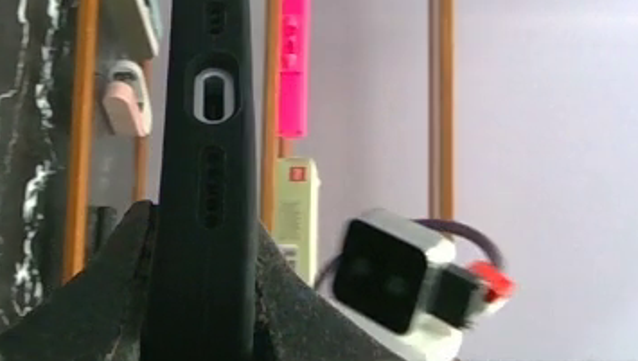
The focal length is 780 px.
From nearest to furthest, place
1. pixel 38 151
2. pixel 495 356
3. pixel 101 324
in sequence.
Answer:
pixel 101 324
pixel 38 151
pixel 495 356

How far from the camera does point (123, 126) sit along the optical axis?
62.6cm

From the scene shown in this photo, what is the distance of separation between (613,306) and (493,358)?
0.121 metres

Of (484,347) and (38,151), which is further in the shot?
(484,347)

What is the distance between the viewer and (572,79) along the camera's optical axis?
79.8 cm

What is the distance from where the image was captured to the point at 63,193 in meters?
0.572

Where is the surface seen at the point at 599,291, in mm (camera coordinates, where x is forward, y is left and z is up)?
(775, -258, -103)

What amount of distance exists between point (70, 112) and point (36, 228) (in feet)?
0.343

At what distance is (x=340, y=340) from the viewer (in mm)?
88

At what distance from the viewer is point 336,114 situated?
0.800 metres

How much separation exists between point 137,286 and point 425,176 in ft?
2.302

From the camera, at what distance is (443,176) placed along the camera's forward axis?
61.8 cm

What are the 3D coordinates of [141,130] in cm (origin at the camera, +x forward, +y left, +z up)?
(63.5, 14.9, 4.2)

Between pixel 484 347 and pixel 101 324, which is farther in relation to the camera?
pixel 484 347

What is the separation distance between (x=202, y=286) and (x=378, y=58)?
2.384 ft

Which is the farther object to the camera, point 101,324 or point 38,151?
point 38,151

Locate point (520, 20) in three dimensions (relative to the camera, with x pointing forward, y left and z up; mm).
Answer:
(807, -199, 162)

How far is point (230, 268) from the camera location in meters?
0.098

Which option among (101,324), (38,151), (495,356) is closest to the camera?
(101,324)

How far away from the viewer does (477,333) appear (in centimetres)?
77.5

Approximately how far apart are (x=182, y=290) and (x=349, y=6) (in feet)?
2.442

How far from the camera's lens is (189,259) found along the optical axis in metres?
0.098

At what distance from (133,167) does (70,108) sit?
13.3 cm
